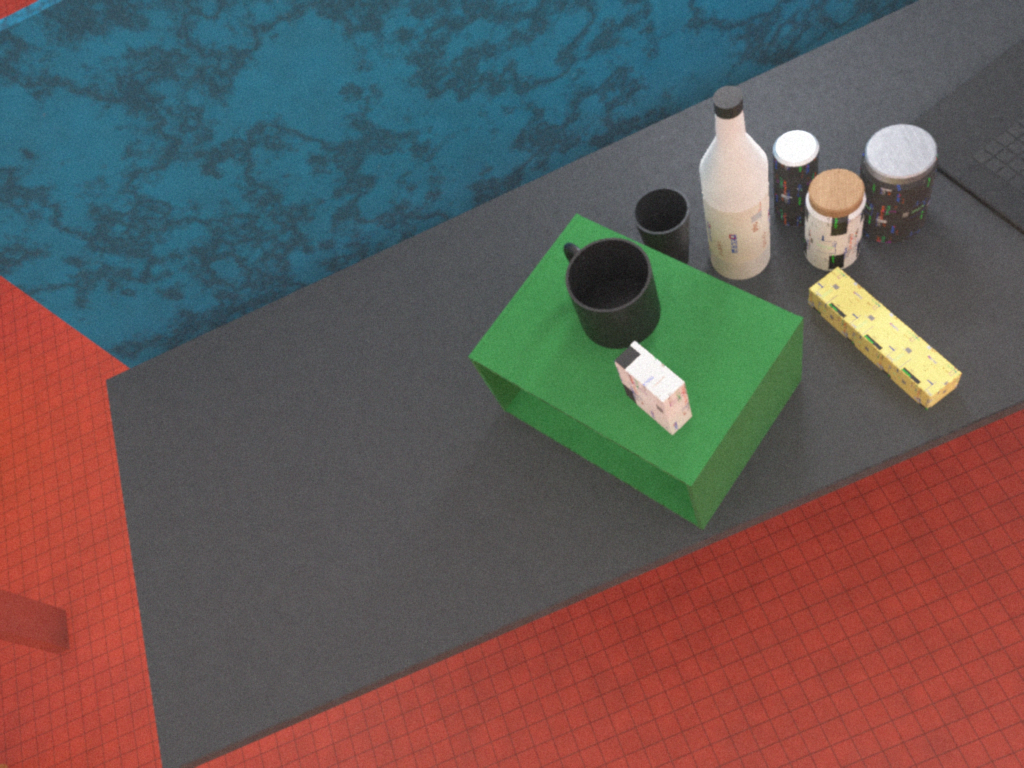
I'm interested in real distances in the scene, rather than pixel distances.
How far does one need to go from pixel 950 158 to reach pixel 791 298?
0.903 ft

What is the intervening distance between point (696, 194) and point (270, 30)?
59.1 centimetres

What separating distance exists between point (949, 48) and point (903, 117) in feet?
0.426

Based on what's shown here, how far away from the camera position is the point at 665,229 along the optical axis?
4.072ft

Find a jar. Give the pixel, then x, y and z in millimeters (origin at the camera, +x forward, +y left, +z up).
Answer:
(834, 219), at (1090, -375, 191)

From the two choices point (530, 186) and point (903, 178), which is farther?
point (530, 186)

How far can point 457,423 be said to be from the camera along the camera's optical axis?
123.4 cm

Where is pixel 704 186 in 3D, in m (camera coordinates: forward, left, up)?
(1.078, -0.221, 0.227)

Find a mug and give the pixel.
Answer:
(612, 286)

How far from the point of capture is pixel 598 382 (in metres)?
1.033

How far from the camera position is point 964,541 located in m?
1.884

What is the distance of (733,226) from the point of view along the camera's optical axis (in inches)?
43.80

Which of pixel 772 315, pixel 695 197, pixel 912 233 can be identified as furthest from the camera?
pixel 695 197

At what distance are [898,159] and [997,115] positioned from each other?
0.791 feet

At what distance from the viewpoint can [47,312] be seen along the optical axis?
2814mm

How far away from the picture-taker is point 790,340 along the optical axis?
39.51 inches

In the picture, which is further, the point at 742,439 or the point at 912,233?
the point at 912,233

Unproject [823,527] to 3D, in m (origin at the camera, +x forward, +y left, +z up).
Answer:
(1.966, -0.653, -0.301)

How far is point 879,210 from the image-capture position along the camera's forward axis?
1129 mm
